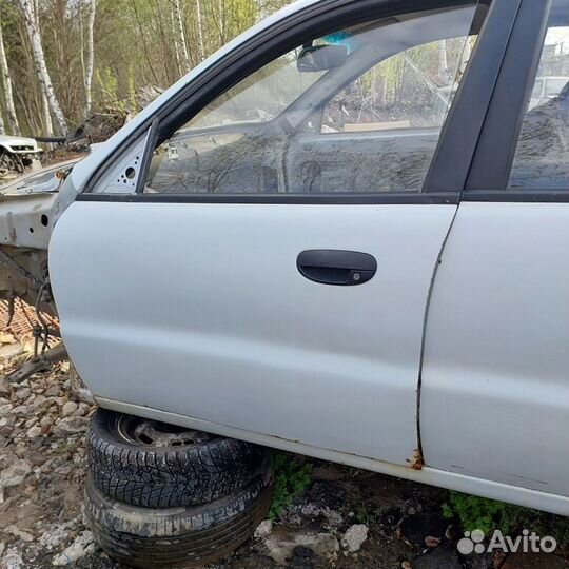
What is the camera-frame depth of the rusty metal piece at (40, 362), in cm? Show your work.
Opposite edges: (8, 381), (66, 349)
Actual size parallel to the image plane ≈ 32.3 cm
Apparent size = √((66 - 8)² + (381 - 349)²) = 66 px
Focal length ≈ 520 px
Depth = focal length · actual size / apparent size = 520 · 32.3 / 66 = 254.5 cm
